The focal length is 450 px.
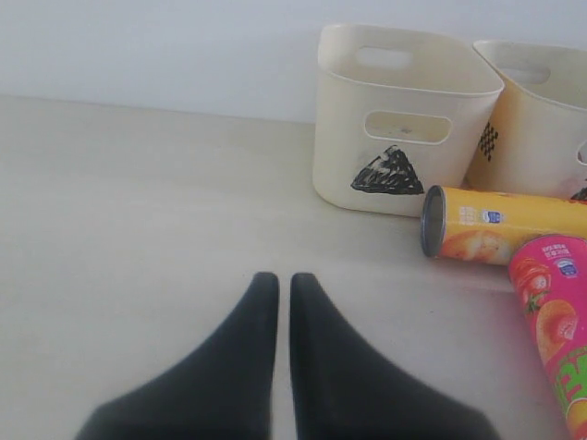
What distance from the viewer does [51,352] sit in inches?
12.96

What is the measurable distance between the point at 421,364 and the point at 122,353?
217mm

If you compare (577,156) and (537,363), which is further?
(577,156)

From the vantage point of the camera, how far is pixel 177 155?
57.4 centimetres

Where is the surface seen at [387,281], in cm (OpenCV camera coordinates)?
(8.5, 5.5, 41.3)

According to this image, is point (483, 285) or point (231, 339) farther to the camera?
point (483, 285)

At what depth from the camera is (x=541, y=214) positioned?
0.394 meters

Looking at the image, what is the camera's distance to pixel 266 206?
49.5 centimetres

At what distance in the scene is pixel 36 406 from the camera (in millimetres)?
297

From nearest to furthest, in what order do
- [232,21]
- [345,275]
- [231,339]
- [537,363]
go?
1. [231,339]
2. [537,363]
3. [345,275]
4. [232,21]

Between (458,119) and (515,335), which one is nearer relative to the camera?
(515,335)

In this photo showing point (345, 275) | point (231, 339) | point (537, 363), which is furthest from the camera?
point (345, 275)

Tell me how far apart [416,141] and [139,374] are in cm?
31.1

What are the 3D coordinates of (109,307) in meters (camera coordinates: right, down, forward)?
(-0.145, 0.069, 0.365)

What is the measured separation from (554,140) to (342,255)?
223 millimetres

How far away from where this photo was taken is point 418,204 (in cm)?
48.5

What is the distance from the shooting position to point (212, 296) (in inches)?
15.04

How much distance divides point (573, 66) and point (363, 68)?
267mm

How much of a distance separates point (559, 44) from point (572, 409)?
532 mm

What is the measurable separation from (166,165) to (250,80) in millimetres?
193

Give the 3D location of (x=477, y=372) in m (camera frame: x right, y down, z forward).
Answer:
(0.135, 0.112, 0.343)

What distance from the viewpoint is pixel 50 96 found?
674 mm

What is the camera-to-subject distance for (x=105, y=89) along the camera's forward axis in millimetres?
666
